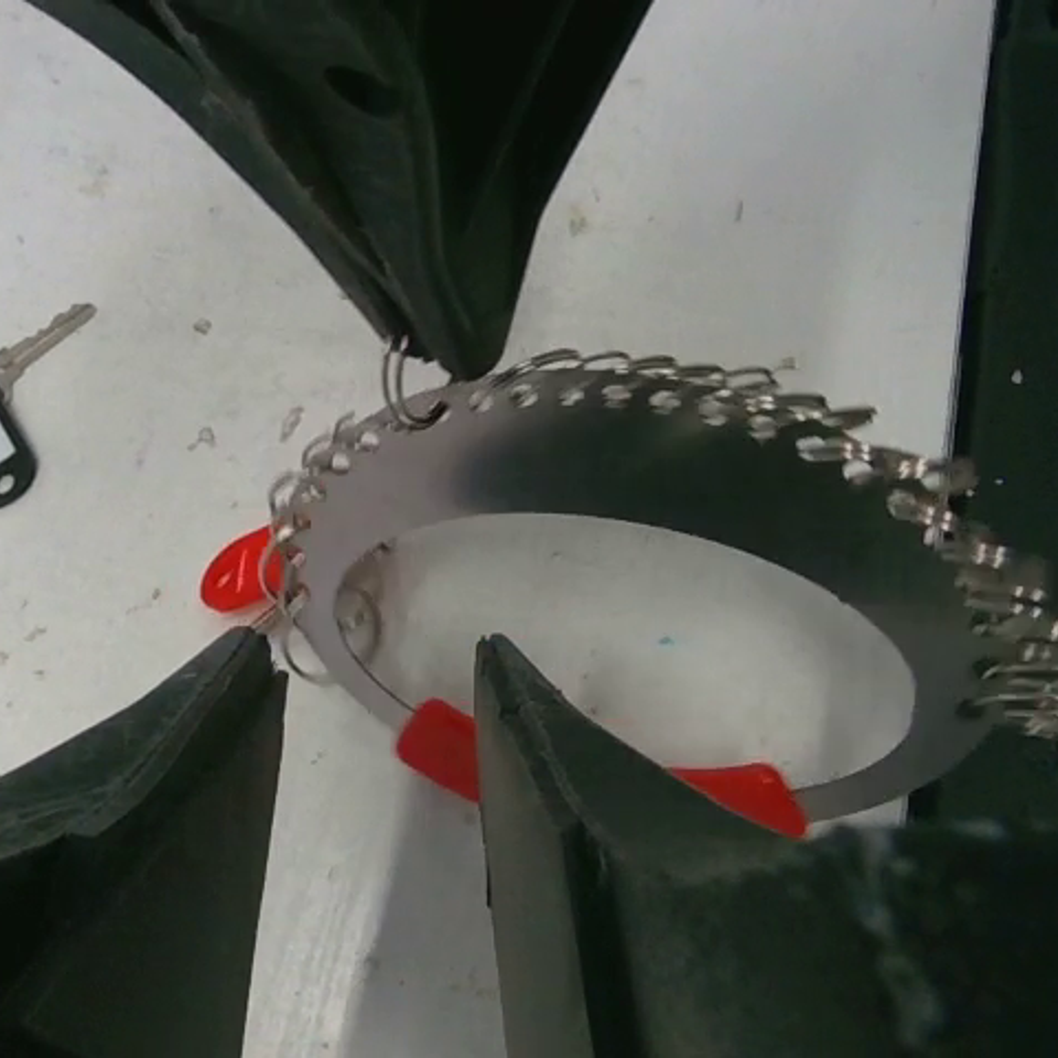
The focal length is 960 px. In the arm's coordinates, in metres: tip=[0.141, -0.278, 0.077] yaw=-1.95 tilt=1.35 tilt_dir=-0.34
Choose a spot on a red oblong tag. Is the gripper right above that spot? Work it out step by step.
Red oblong tag: pixel (230, 583)
Going straight down, the gripper lands at: (424, 741)
Error right in the image ≈ -0.047 m
Error up in the image ≈ 0.040 m
Image right, in the arm's axes = (cos(yaw), sin(yaw)) = (cos(-1.95), sin(-1.95)) = (-0.370, -0.929)
Image up, in the arm's axes = (-sin(yaw), cos(yaw)) = (0.929, -0.370)
Move = error right * image right + error up * image up = -0.047 * (-0.370, -0.929) + 0.040 * (0.929, -0.370) = (0.055, 0.029) m
Goal = tip + move = (0.141, -0.278) + (0.055, 0.029) = (0.196, -0.249) m
Length of the move = sqrt(0.055^2 + 0.029^2) = 0.062 m
Lined up (within 0.02 m)? 0.062 >= 0.02, so no
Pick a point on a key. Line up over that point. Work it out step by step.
Key: pixel (1, 364)
Going straight down, the gripper lands at: (424, 741)
Error right in the image ≈ -0.126 m
Error up in the image ≈ 0.118 m
Image right, in the arm's axes = (cos(yaw), sin(yaw)) = (cos(-1.95), sin(-1.95)) = (-0.370, -0.929)
Image up, in the arm's axes = (-sin(yaw), cos(yaw)) = (0.929, -0.370)
Move = error right * image right + error up * image up = -0.126 * (-0.370, -0.929) + 0.118 * (0.929, -0.370) = (0.156, 0.073) m
Goal = tip + move = (0.141, -0.278) + (0.156, 0.073) = (0.297, -0.205) m
Length of the move = sqrt(0.156^2 + 0.073^2) = 0.172 m
Lined up before moving (within 0.02 m)? 0.172 >= 0.02, so no
